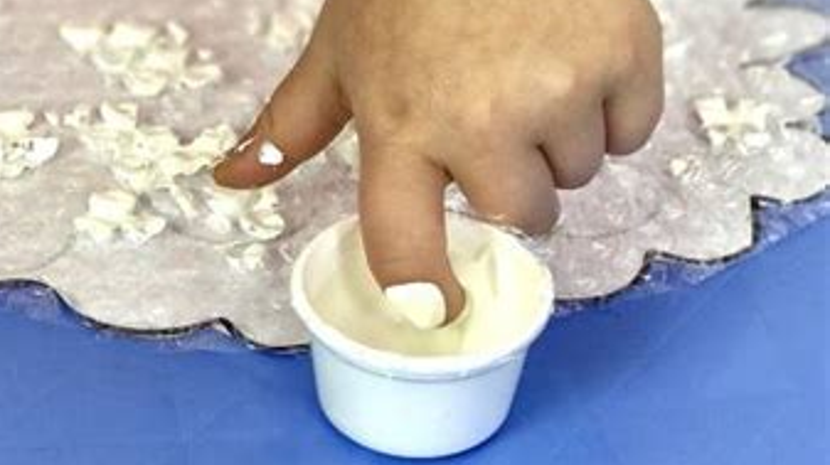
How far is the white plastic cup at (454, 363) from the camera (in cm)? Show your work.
Edge pixels: (290, 299), (555, 299)
Actual span ≈ 6.1 cm
Span in pixels = 555 - 290 = 265 px
Focal length ≈ 1900 px
Distance = focal length · actual span / span in pixels = 1900 · 6.1 / 265 = 43.7 cm
